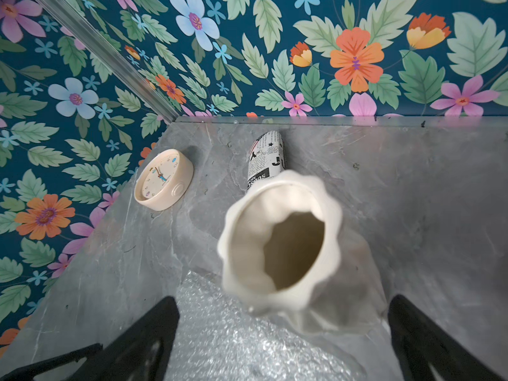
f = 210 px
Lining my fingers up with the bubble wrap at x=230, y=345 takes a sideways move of 2.1 in to the left.
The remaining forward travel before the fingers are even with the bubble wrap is 3.2 in.
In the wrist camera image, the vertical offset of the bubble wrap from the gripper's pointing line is 7.0 in down.
